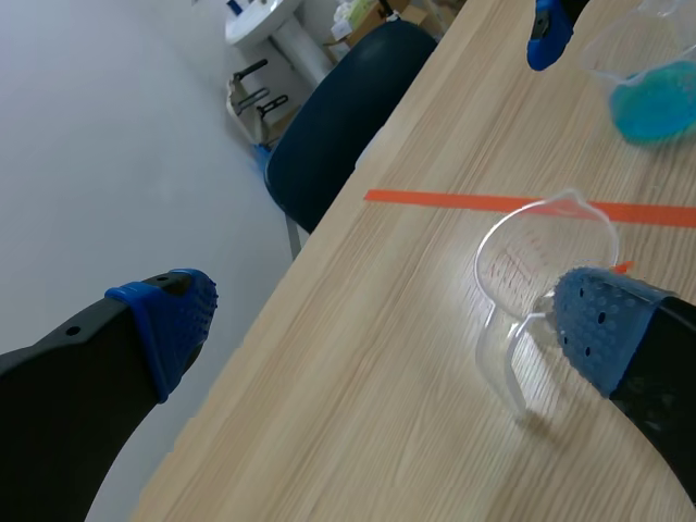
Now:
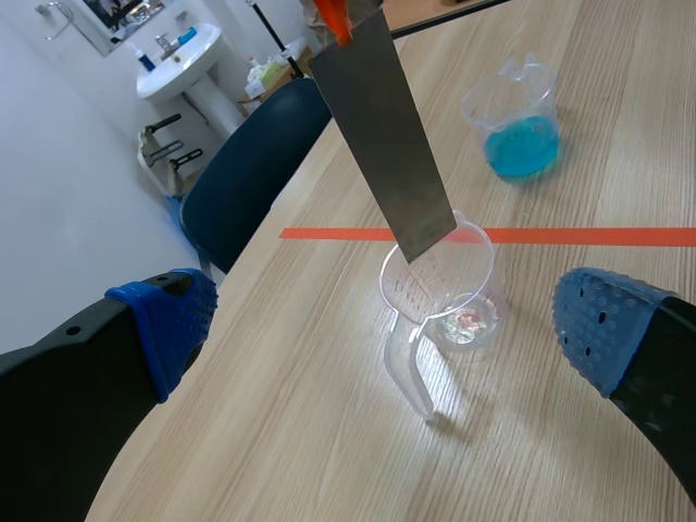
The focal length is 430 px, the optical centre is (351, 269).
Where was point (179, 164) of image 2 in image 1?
[266, 112]
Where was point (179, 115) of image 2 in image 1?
[266, 61]
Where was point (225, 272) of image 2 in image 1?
[309, 232]
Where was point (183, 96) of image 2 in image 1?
[269, 40]
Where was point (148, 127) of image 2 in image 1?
[236, 74]
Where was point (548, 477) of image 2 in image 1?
[663, 509]
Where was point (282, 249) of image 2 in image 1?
[366, 212]
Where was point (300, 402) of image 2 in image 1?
[380, 378]
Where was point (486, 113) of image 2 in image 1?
[616, 60]
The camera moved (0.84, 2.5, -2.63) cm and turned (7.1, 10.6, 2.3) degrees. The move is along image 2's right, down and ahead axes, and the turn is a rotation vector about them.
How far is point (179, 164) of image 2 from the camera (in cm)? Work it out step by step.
In image 1: (266, 112)
Lens distortion: small
Without the rotation = (266, 112) rotated by (-7.1, -10.6, -2.3) degrees = (179, 168)
Disparity in y = 168 − 164 = 4 px, too small to triangulate
Depth ≈ 253.1 cm
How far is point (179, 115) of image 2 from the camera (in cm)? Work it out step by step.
In image 1: (266, 61)
Lens distortion: small
Without the rotation = (266, 61) rotated by (-7.1, -10.6, -2.3) degrees = (178, 119)
Disparity in y = 119 − 115 = 4 px, too small to triangulate
Depth ≈ 247.1 cm
